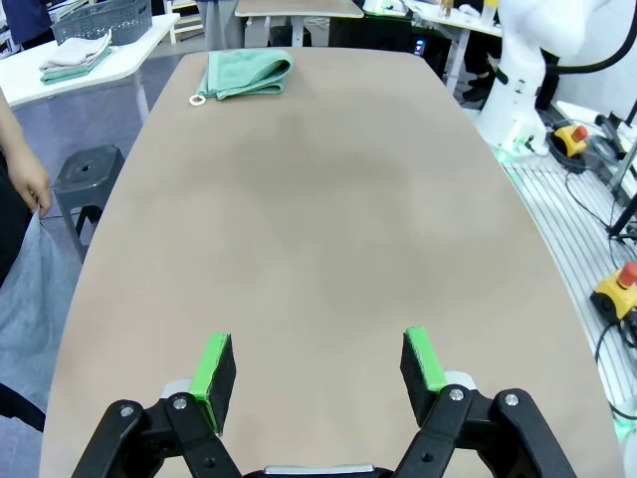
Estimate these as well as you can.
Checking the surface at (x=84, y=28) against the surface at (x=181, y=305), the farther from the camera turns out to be the surface at (x=84, y=28).
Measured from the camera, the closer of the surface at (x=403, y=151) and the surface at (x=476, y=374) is the surface at (x=476, y=374).
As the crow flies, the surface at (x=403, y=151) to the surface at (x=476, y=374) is 35.1 centimeters.
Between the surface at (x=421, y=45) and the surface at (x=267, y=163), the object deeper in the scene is the surface at (x=421, y=45).
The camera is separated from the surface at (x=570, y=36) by 50.4 centimeters.
